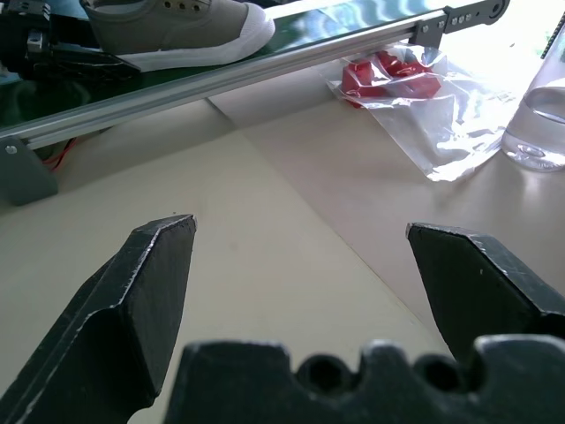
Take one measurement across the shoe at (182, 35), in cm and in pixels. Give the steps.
Physical size: about 16.1 cm
Edges: (95, 35), (272, 35)
Size in pixels = 272 - 95 = 177 px
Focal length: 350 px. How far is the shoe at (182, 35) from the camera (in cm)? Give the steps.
Depth = focal length * physical size / size in pixels = 350 * 16.1 / 177 = 31.8 cm
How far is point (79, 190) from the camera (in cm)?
31.2
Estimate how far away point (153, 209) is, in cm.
28.9
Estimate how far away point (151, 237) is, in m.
0.075
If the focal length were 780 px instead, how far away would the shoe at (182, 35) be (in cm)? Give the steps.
Depth = focal length * physical size / size in pixels = 780 * 16.1 / 177 = 70.9 cm
